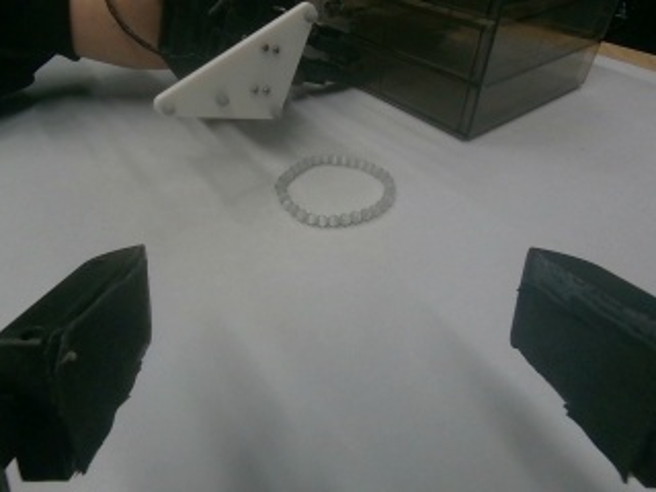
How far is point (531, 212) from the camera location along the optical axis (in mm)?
239

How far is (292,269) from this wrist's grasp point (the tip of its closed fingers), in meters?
0.092

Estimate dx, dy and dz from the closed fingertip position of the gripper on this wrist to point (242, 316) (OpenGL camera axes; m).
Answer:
(-0.034, -0.023, -0.070)

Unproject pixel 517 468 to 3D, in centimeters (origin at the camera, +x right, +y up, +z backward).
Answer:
(5.9, -6.9, -14.4)

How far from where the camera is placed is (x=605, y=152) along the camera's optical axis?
0.282 meters

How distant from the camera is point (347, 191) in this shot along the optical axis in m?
0.248

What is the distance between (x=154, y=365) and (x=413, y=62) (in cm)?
24.2

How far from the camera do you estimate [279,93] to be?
23.3 centimetres

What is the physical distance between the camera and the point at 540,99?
0.317 m

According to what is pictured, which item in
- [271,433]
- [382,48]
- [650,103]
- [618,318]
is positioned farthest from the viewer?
[650,103]

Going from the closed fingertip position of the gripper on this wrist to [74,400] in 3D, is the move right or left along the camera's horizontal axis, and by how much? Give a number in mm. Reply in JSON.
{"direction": "left", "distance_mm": 36}

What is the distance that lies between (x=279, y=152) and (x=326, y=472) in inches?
7.47

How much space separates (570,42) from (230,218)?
253 millimetres

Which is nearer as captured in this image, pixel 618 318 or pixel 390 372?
pixel 618 318

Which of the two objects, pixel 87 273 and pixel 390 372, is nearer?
pixel 87 273

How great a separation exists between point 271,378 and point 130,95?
27.4cm

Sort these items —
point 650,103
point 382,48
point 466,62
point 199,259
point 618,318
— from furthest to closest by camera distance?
point 650,103 → point 382,48 → point 466,62 → point 199,259 → point 618,318

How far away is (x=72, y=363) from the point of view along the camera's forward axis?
62 mm

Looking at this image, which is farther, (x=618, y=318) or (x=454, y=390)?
(x=454, y=390)

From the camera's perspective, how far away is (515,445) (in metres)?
0.150

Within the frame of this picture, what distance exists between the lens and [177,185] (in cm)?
24.9

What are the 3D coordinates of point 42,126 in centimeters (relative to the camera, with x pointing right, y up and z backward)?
(-20.4, 8.6, -29.9)

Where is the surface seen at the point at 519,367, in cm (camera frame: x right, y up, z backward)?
(7.0, -4.5, -17.1)

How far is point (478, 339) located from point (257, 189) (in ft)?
0.450

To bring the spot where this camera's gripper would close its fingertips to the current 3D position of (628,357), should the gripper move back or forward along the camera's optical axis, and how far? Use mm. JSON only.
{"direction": "back", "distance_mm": 41}

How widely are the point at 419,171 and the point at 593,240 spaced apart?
93 millimetres

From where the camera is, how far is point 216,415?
0.152 m
